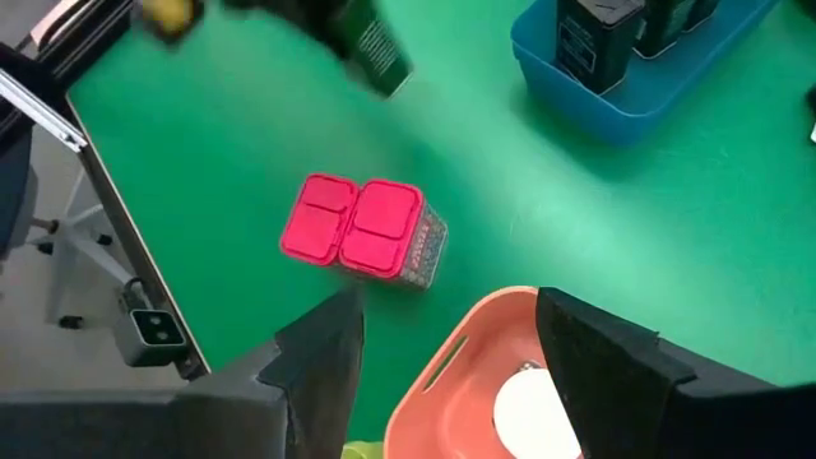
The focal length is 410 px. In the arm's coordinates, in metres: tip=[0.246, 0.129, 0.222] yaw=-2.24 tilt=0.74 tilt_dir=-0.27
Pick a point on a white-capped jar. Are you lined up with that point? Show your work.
White-capped jar: at (536, 415)
Going straight down, the gripper lands at: (524, 340)
Offset right in the picture ≈ 0.011 m
Offset up in the picture ≈ -0.040 m
Picture right, in the arm's axes = (cos(yaw), sin(yaw)) = (cos(-2.24), sin(-2.24)) = (-0.620, -0.784)
Picture up, in the arm's axes = (-sin(yaw), cos(yaw)) = (0.784, -0.620)
Move = offset right × picture right + offset up × picture up = 0.011 × (-0.620, -0.784) + (-0.040) × (0.784, -0.620) = (-0.038, 0.016) m
Goal = tip + move = (0.246, 0.129) + (-0.038, 0.016) = (0.208, 0.145) m
Distance to move = √((-0.038)² + 0.016²) = 0.041 m
Lined up (within 0.02 m)? 0.041 ≥ 0.02, so no
